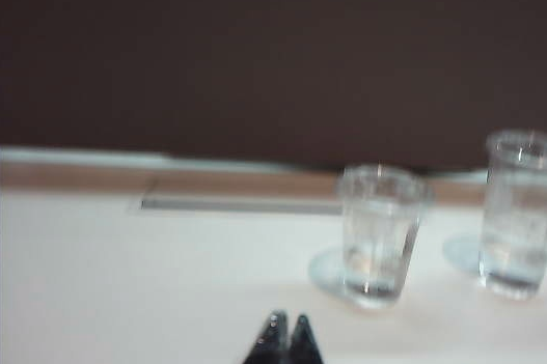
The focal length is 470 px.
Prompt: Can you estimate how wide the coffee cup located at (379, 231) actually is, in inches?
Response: 2.8 inches

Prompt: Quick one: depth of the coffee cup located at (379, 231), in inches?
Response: 17.2 inches

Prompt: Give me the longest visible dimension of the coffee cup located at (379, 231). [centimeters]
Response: 13.2 centimeters

